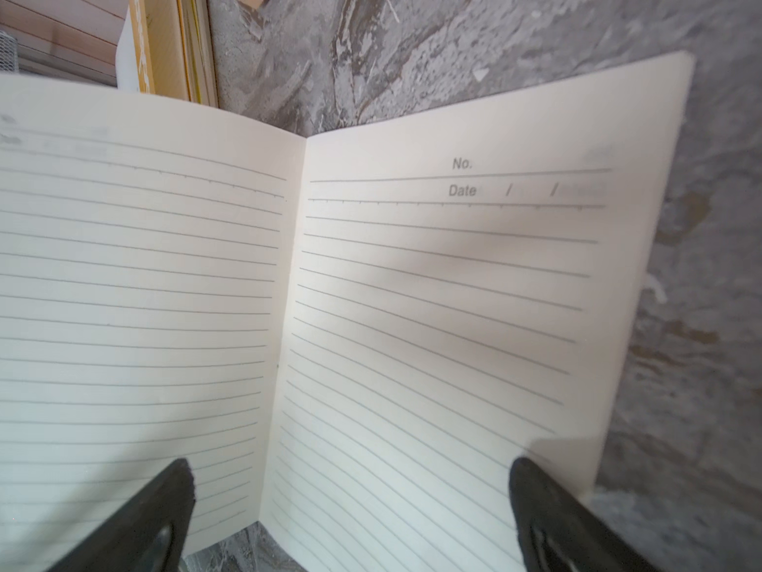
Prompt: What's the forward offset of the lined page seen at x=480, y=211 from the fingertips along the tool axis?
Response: Moving straight along its axis, the tool tip reaches the level of the lined page seen at x=480, y=211 after 43 millimeters.

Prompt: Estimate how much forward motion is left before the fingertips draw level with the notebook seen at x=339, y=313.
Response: Projected onto the approach axis, the distance from the fingertips to the notebook seen at x=339, y=313 comes to 73 millimeters.

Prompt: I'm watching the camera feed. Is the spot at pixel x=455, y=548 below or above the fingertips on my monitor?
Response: The spot at pixel x=455, y=548 appears below the fingertips in the 2D image.

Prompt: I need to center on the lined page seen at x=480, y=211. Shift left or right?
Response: Relative to my fingers, the lined page seen at x=480, y=211 is on my right.

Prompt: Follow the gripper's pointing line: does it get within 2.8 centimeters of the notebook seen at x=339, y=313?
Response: yes

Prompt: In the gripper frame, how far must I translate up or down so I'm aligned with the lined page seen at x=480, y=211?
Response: For the arm to point straight at the lined page seen at x=480, y=211, its up/down shift in the gripper's frame is 62 millimeters up.

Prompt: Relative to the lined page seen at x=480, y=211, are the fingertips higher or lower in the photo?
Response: The fingertips are lower in the photo.

